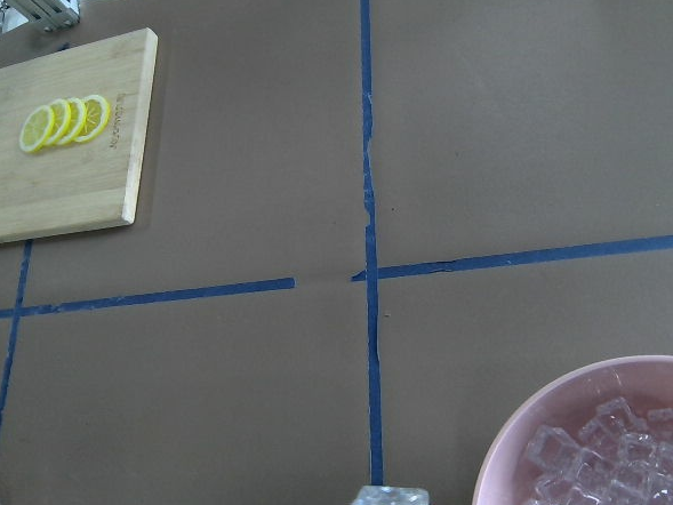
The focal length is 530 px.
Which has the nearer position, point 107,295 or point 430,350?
point 430,350

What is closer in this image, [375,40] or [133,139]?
[375,40]

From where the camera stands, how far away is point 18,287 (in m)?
0.587

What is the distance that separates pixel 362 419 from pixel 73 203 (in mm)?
389

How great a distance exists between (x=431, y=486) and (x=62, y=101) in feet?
1.859

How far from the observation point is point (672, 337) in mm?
367

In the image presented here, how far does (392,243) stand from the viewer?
1.504 ft

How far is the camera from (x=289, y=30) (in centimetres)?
57.4

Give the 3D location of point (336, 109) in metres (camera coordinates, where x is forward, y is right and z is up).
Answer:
(0.522, 0.000, 0.141)

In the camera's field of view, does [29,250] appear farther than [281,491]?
Yes

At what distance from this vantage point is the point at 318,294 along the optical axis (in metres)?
0.467

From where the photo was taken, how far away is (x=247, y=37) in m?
0.591

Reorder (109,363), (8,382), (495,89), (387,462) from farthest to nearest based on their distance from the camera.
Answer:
1. (8,382)
2. (109,363)
3. (495,89)
4. (387,462)

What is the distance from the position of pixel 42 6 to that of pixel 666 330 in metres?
0.757

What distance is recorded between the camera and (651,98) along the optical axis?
0.423m

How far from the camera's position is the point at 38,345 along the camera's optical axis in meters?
0.552

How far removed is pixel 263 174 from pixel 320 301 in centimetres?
14.8

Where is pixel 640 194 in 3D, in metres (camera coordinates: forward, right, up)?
(0.403, 0.234, 0.045)

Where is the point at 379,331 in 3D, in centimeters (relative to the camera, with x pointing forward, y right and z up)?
(43.8, 3.6, -6.6)

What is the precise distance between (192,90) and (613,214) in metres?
0.445

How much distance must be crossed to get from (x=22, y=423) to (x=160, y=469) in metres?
0.172

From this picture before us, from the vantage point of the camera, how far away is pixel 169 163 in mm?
571

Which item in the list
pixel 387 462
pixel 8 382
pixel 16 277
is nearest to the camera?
pixel 387 462
